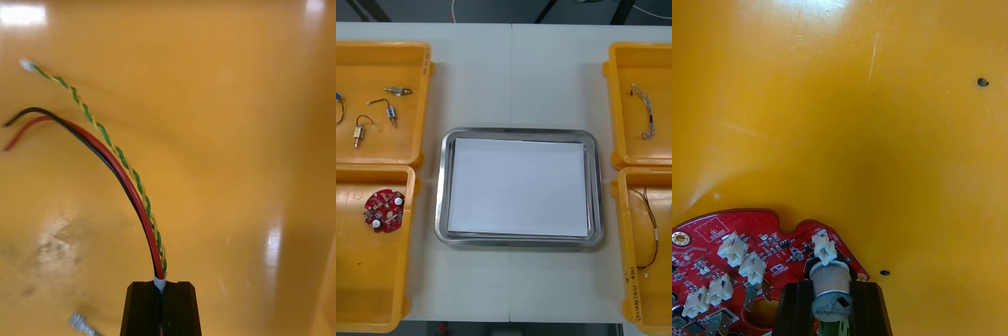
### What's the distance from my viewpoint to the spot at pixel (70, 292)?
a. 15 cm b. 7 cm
a

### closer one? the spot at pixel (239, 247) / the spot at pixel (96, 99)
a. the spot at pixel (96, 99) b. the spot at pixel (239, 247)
a

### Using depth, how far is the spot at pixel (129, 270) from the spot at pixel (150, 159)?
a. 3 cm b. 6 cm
b

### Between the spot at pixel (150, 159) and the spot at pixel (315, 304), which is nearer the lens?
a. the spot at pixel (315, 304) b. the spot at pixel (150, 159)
b

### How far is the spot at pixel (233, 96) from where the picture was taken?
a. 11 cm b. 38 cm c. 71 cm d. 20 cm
a

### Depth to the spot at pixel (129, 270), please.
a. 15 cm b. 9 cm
a

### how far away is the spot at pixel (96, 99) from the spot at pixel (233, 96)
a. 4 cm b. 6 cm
b

